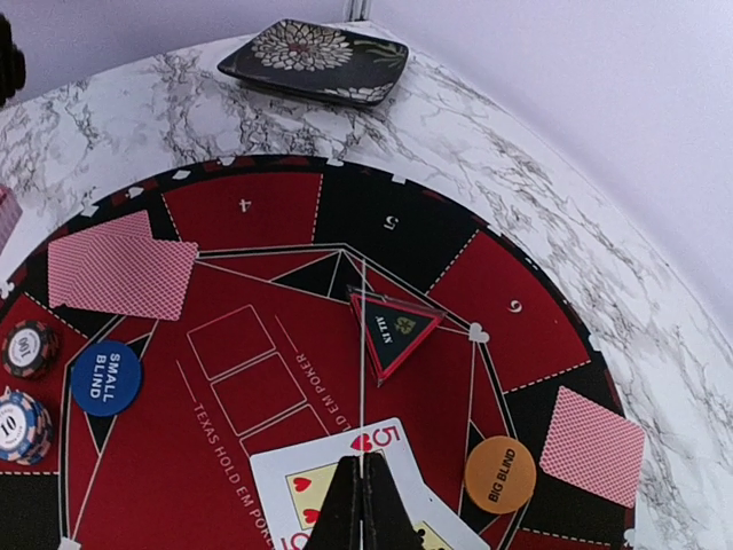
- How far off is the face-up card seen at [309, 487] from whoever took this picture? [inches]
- Roughly 7.4 inches.
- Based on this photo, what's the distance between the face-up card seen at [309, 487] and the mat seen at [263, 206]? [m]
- About 0.203 meters, straight-line.
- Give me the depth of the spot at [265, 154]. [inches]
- About 13.2 inches from the camera.
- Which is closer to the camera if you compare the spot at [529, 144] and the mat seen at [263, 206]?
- Looks like the mat seen at [263, 206].
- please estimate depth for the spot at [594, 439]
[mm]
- 225 millimeters or so.
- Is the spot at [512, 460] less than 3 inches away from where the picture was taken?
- nope
